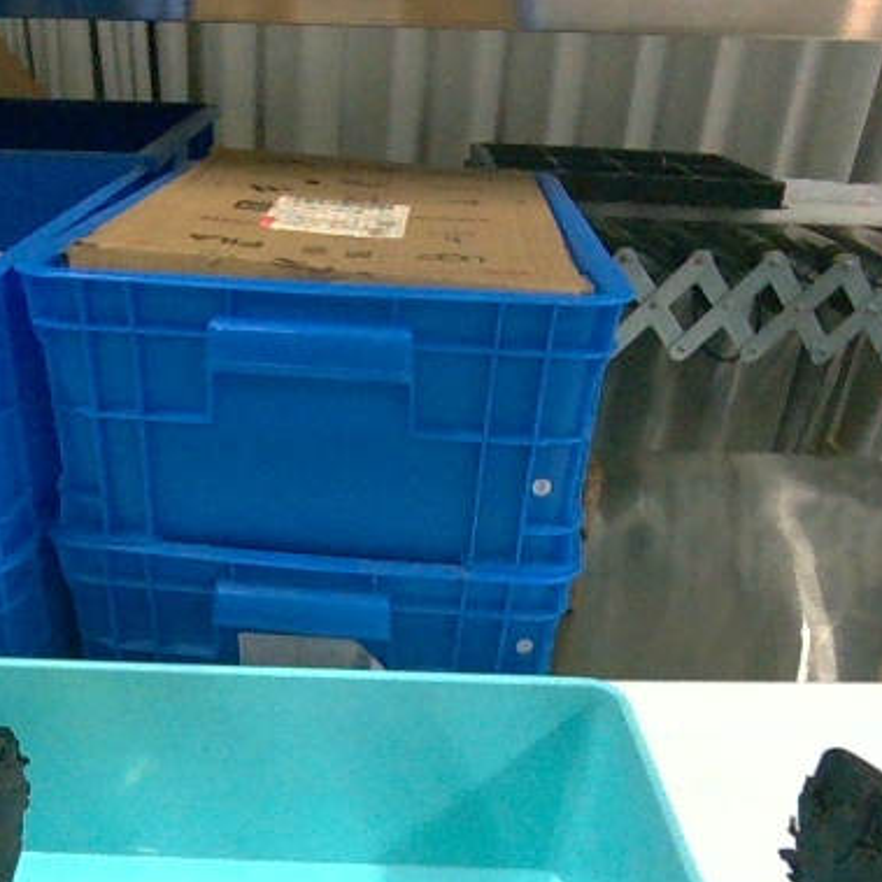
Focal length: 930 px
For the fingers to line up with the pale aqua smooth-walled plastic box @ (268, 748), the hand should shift 0.036 metres to the left.
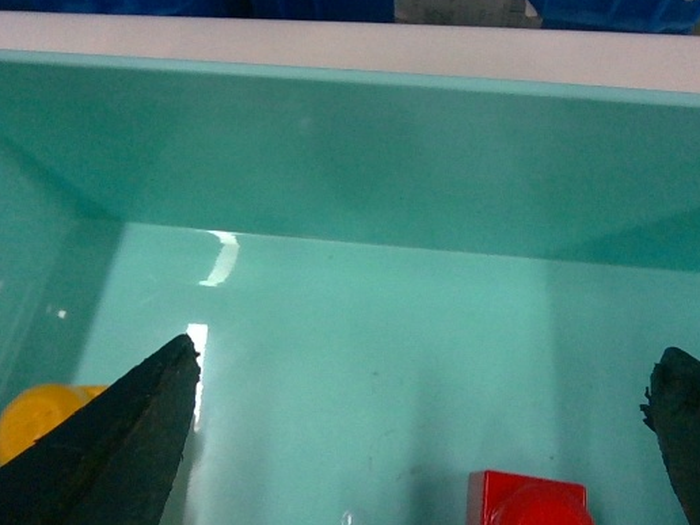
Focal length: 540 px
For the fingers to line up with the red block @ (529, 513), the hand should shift 0.032 metres to the right.
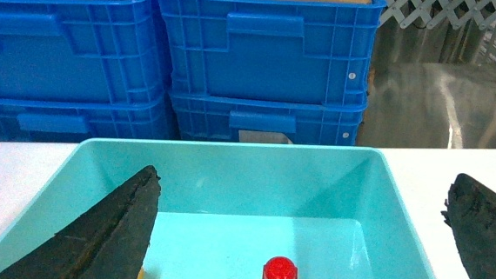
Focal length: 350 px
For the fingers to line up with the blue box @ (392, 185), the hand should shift 0.098 metres to the right.
